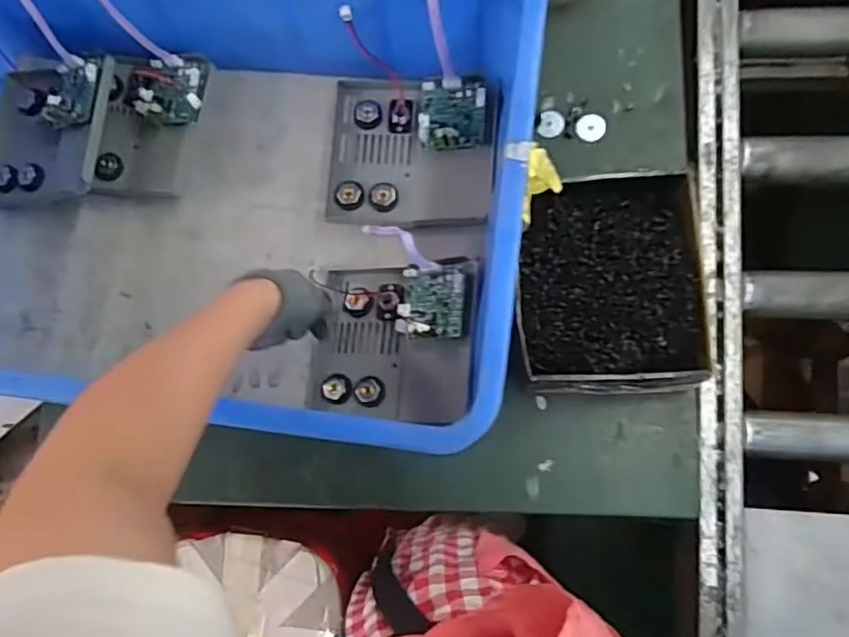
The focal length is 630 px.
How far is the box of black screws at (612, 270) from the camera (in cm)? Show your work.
Edges: (612, 176), (612, 393)
Physical span ≈ 21.6 cm
Apparent span = 393 − 176 = 217 px
Depth = focal length × physical span ÷ apparent span = 630 × 21.6 ÷ 217 = 62.7 cm
